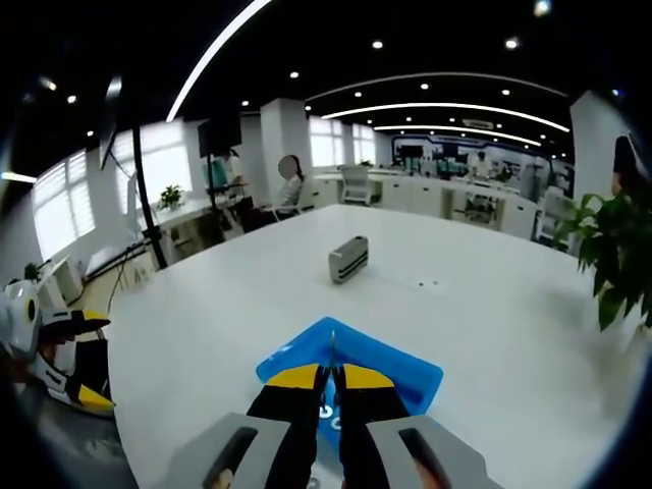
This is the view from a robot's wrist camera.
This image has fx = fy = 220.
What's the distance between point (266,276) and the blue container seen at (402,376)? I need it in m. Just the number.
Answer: 0.38
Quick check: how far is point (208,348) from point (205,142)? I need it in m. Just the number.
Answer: 1.91
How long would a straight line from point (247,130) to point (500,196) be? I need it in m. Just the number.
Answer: 4.90
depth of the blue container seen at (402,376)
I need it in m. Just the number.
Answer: 0.22
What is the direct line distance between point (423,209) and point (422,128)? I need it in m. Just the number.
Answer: 4.26
